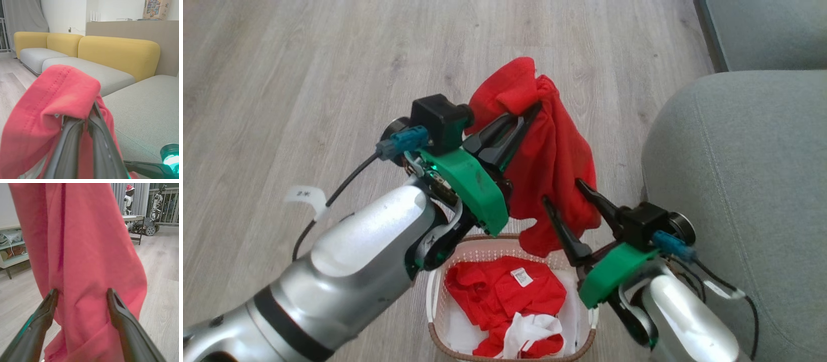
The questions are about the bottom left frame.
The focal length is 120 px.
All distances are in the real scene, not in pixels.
Find the distance between pixel column 146, row 191 and pixel column 18, row 232. Round it.
Answer:
3.2 m
how much further is pixel column 132, row 205 than pixel column 18, row 232 from the cam
Round it.
Answer:
1.7 m
What's the camera's distance to pixel column 2, row 233? Round it.
Answer:
1.3 m
Checking: how far is pixel column 146, row 191 from my camera right now? Round it.
Answer:
3.1 m
Camera-wise, pixel column 20, row 283 or pixel column 159, row 256, which is closer?
Answer:
pixel column 20, row 283
From the camera, how far is pixel column 12, row 222? Round it.
Answer:
1.5 m
In the actual world, pixel column 12, row 222 is how far from pixel column 2, row 233? Round it.
Answer:
0.3 m
